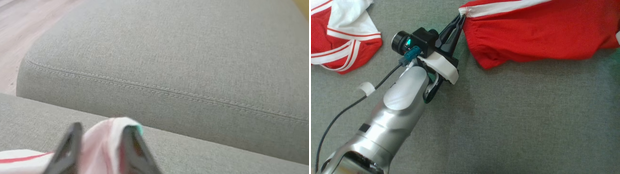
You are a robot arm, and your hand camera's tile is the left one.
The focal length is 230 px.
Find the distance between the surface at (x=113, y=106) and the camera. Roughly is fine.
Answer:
14 in from the camera.
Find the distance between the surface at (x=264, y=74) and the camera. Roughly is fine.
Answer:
15 in from the camera.
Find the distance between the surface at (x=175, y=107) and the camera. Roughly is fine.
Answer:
14 in from the camera.
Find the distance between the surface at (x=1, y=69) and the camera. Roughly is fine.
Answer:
36 in from the camera.
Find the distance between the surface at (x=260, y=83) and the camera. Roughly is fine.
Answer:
15 in from the camera.
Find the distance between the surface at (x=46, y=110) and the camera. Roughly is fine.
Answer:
10 in from the camera.
